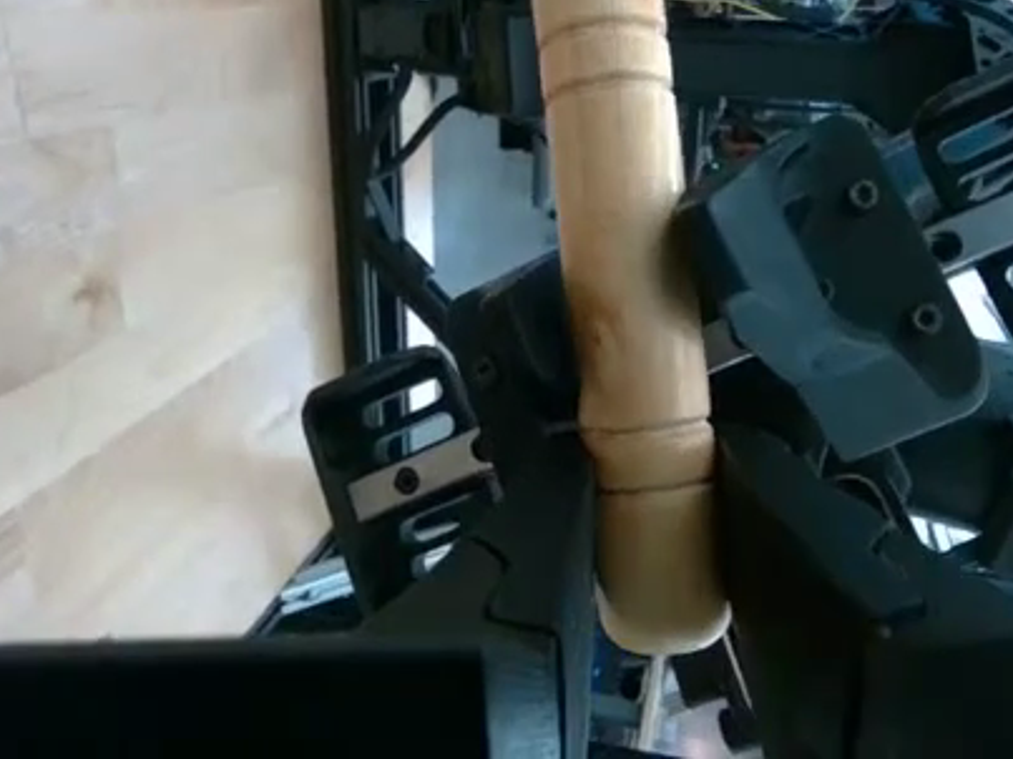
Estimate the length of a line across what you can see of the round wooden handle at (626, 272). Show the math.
Actual size ≈ 1.4 cm
Endpoints: (566, 279), (683, 266)
Apparent size = sqrt((683 - 566)^2 + (279 - 266)^2) = 118 px
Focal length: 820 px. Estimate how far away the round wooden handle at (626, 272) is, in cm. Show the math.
Depth = focal length * actual size / apparent size = 820 * 1.4 / 118 = 9.7 cm
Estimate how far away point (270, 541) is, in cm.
52.4
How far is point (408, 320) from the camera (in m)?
0.65
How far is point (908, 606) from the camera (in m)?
0.06
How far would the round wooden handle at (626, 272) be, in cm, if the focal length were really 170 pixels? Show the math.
Depth = focal length * actual size / apparent size = 170 * 1.4 / 118 = 2.0 cm
